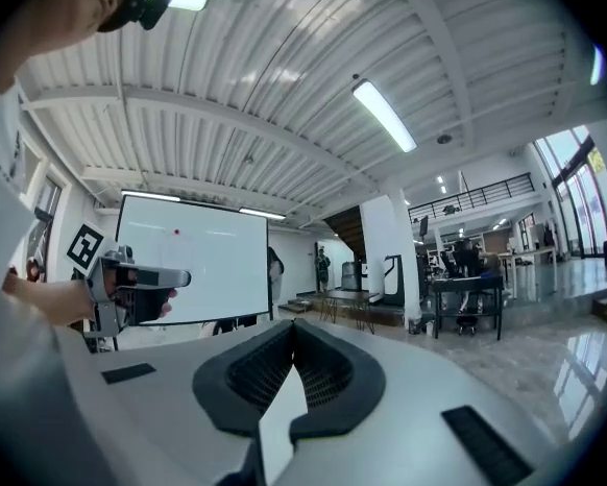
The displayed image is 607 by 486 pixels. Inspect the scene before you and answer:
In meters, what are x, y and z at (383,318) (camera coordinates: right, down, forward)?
(1.622, 1.522, 2.873)

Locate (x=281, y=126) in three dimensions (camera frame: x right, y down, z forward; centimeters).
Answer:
(-26.5, -146.8, 171.4)

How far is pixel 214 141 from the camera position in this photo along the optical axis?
1751mm

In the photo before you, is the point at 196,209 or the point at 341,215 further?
the point at 341,215

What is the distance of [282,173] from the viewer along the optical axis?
2758mm

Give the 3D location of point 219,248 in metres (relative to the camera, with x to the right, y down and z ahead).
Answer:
(-0.672, 0.048, 1.171)

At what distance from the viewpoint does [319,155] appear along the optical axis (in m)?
2.119

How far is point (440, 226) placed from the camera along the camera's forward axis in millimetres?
6024

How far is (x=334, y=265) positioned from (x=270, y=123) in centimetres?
505.0

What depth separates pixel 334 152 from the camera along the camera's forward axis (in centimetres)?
229.0

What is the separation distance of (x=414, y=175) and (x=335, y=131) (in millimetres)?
1808

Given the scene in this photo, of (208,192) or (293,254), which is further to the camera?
(293,254)

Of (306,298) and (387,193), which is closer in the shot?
(387,193)

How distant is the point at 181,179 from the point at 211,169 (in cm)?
68.8

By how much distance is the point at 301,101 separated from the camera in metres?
1.381

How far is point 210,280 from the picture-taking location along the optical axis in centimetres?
107.9

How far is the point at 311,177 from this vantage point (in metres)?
2.984

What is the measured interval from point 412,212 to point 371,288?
633.7 cm

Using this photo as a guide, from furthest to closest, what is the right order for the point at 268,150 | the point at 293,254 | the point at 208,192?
the point at 293,254, the point at 208,192, the point at 268,150

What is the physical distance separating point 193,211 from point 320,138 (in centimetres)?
188.0

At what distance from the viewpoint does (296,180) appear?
3.047 m

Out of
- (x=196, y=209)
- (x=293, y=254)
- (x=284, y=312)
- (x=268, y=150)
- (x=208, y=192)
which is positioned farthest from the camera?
(x=293, y=254)

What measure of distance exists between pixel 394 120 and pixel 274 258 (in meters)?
2.370
